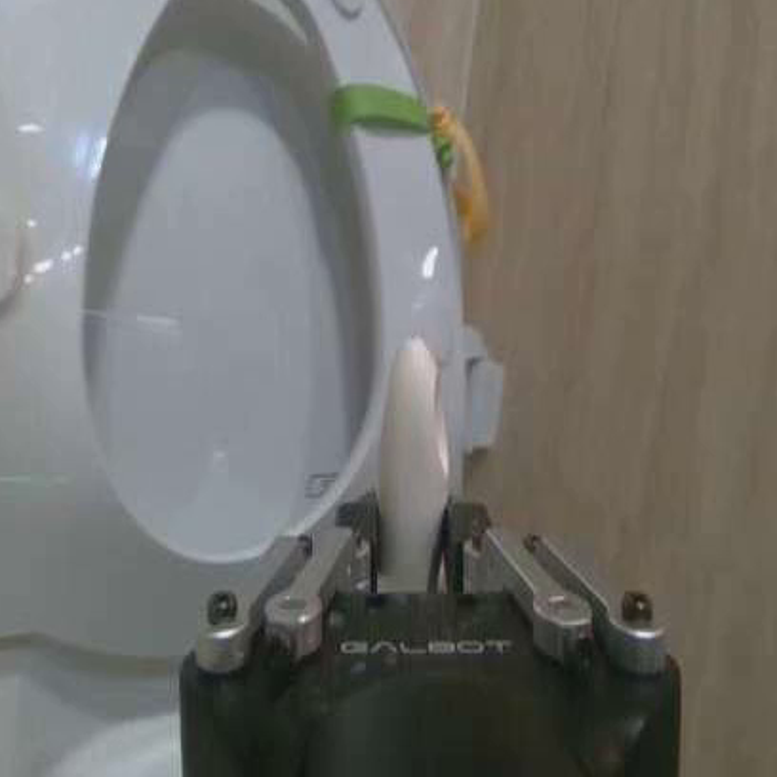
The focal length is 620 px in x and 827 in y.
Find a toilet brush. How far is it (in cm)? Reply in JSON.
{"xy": [418, 459], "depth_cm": 17.4}
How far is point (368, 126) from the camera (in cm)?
47.2
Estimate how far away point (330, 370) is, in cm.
48.7
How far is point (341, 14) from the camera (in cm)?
47.2
